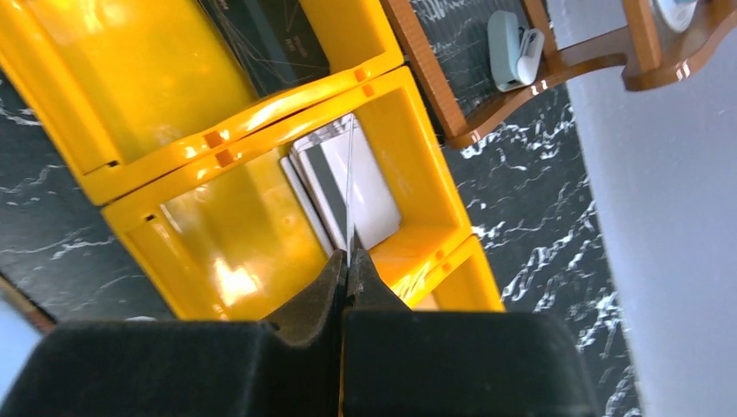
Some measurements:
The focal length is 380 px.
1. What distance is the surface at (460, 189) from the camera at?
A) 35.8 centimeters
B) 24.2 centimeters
A)
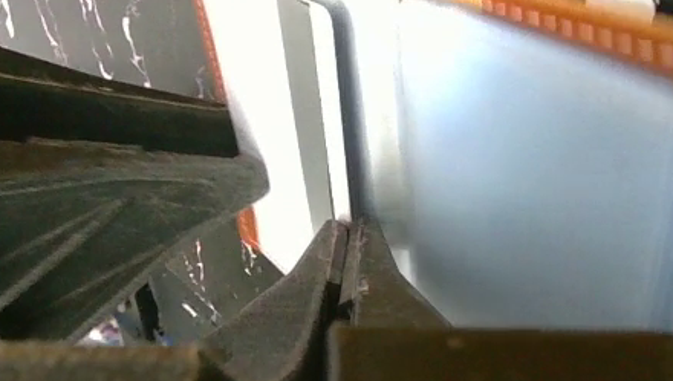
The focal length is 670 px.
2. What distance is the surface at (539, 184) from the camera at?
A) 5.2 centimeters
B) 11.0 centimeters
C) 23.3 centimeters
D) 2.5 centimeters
B)
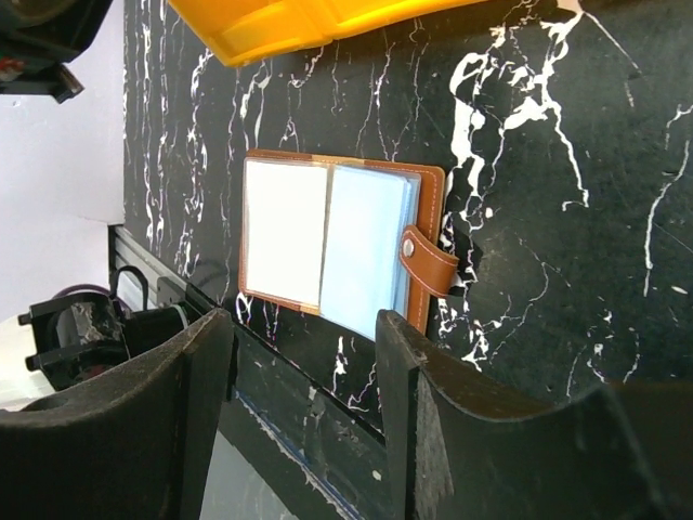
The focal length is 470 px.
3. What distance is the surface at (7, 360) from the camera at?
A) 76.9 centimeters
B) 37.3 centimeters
B)
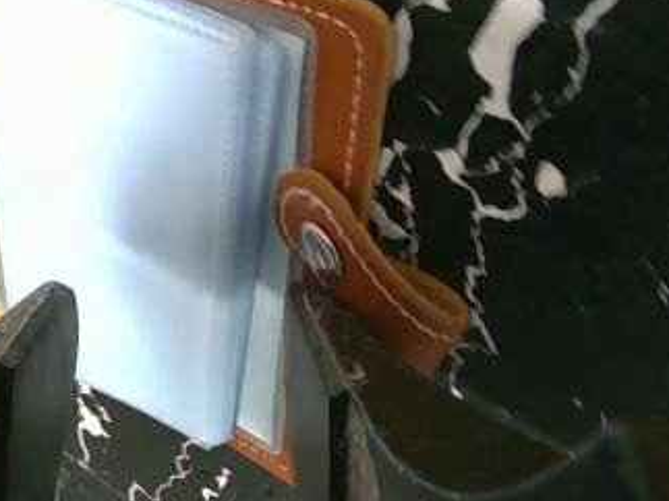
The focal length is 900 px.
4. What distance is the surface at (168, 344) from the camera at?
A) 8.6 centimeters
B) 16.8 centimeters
B)
